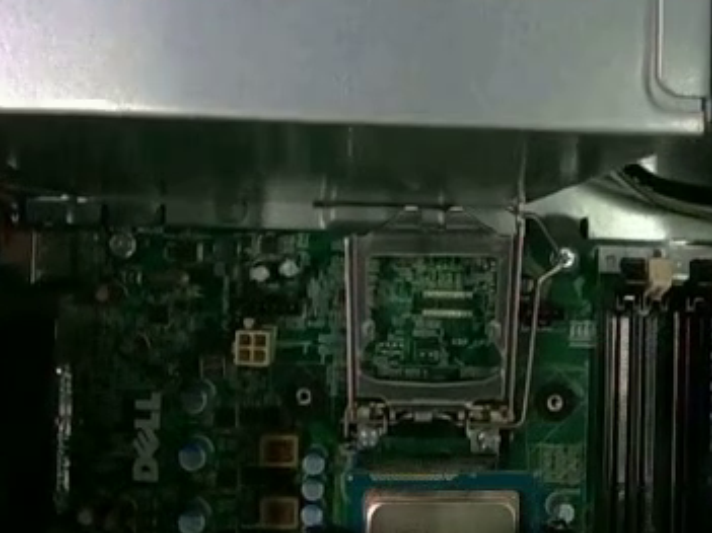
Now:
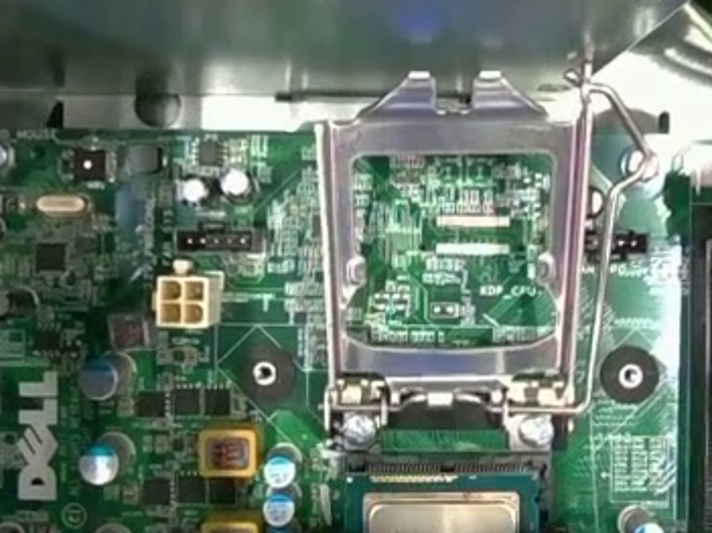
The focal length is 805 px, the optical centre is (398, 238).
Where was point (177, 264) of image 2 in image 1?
[245, 320]
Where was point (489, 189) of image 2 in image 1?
[459, 272]
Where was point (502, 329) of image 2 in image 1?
[466, 368]
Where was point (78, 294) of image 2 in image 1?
[175, 340]
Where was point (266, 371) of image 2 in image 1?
[305, 395]
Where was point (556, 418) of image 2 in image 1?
[502, 431]
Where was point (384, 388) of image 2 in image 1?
[385, 408]
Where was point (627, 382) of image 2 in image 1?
[552, 407]
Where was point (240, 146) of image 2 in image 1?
[290, 241]
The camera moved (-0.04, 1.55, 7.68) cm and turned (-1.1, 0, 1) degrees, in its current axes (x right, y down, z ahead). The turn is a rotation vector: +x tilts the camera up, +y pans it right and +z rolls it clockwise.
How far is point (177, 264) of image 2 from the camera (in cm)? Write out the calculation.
Same point in image 1: (245, 320)
Lens distortion: small
With the camera's turn undone = (245, 320) rotated by (1.1, 0, -1) degrees = (247, 307)
Shift in x = 247 - 177 = 70 px
Pixels from centre = 247 - 398 = -151 px
Depth = (focal length * move right - pixels from centre * move ahead) / shift = (805 * (-0.04) - (-151) * 7.68) / 70 = (-32.2 - (-1159.68)) / 70 = 1127.48 / 70 = 16.1 cm
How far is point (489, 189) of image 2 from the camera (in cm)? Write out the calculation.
Same point in image 1: (459, 272)
Lens distortion: small
With the camera's turn undone = (459, 272) rotated by (1.1, 0, -1) degrees = (459, 255)
Shift in y = 255 - 189 = 66 px
Pixels from centre = 255 - 238 = 17 px
Depth = (focal length * move down - pixels from centre * move ahead) / shift = (805 * 1.55 - 17 * 7.68) / 66 = (1247.75 - 130.56) / 66 = 1117.19 / 66 = 16.9 cm
